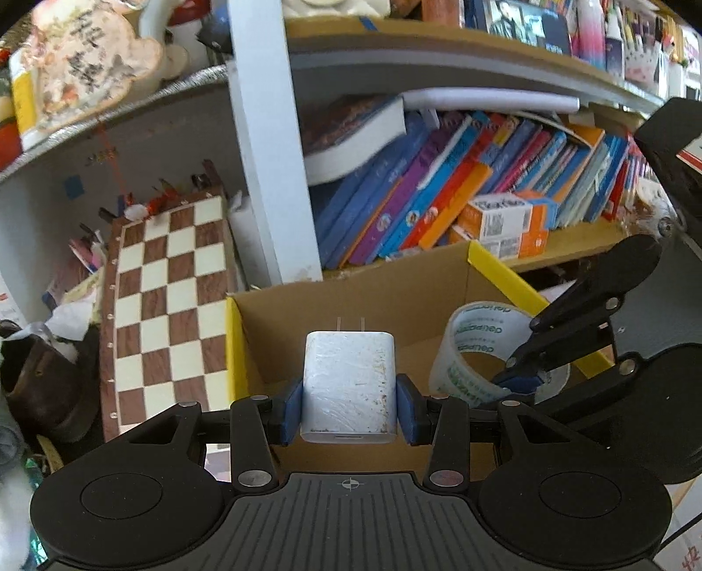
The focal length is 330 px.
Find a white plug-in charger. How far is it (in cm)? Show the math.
Position in the image: (349, 387)
Edge pixels: (348, 331), (348, 444)
Size in pixels = 444 - 331 = 113 px
Real size ≈ 5.2 cm
Depth = focal length × real size / size in pixels = 330 × 5.2 / 113 = 15.2 cm
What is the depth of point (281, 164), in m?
0.244
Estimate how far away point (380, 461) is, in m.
0.258
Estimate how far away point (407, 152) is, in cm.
35.8
